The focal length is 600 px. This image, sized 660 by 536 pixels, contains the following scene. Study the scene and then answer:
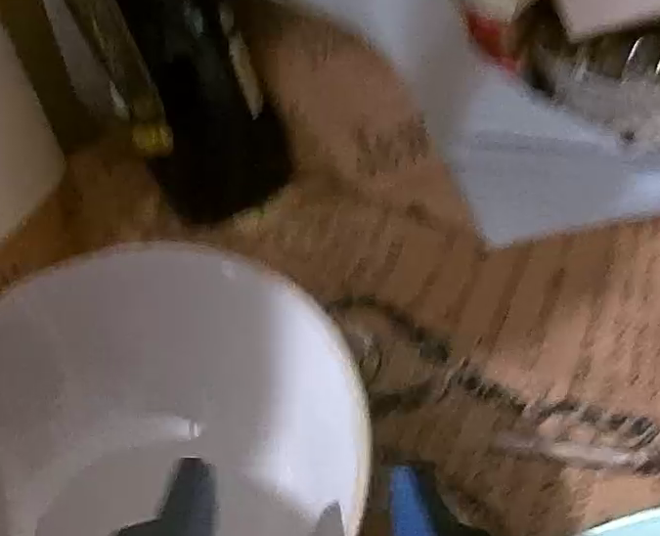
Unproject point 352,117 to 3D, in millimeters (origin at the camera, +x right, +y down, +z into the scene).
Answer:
(11, -71, 280)

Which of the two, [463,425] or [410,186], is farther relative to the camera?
[410,186]

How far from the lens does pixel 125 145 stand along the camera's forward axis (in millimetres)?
341

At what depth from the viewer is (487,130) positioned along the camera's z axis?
0.970 ft

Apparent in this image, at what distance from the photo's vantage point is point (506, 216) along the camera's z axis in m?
0.26

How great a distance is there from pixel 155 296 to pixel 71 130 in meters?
0.25

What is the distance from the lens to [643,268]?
228mm

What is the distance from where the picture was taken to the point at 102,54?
0.838 ft

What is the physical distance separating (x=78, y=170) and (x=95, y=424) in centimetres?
19.1

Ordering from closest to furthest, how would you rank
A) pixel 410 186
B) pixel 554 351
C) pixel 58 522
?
pixel 58 522 → pixel 554 351 → pixel 410 186

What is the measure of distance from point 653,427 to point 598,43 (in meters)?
0.21

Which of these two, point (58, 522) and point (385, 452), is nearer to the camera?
point (58, 522)

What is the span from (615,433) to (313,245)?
0.15 meters

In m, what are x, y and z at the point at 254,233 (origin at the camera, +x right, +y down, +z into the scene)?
(-0.036, -0.017, 0.286)

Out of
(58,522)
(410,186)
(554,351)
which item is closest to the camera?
(58,522)

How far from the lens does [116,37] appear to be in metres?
0.24

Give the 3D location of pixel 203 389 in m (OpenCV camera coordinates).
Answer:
(-0.035, 0.033, 0.162)

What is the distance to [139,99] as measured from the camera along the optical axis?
0.27m

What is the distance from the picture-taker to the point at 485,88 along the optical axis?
0.973 ft

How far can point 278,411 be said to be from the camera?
5.71 inches

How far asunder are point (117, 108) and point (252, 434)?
0.20 meters

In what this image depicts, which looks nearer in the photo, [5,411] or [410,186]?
[5,411]

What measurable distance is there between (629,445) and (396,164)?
0.16m
